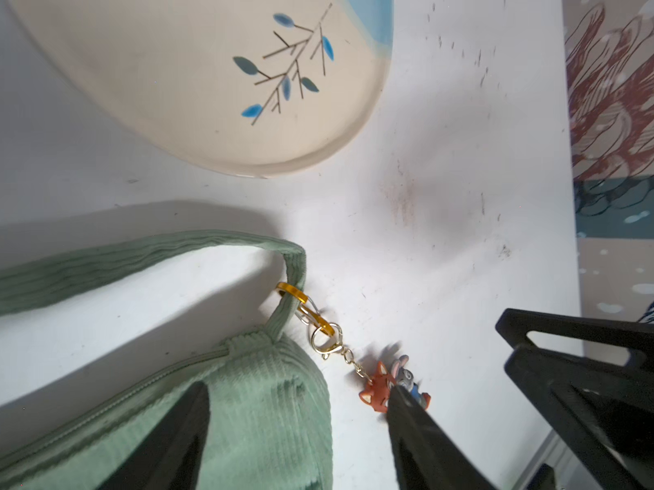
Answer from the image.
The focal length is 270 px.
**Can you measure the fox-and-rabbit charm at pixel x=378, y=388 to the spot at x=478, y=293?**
About 0.159 m.

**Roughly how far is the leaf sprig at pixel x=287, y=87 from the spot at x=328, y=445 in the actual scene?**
About 0.194 m.

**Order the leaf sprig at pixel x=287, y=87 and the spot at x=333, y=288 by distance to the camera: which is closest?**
The leaf sprig at pixel x=287, y=87.

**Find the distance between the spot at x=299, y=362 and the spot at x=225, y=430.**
About 0.045 m.

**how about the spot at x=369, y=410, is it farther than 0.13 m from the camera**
Yes.

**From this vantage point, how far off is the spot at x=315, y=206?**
About 0.182 m.

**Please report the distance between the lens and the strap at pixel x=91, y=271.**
About 0.116 m.

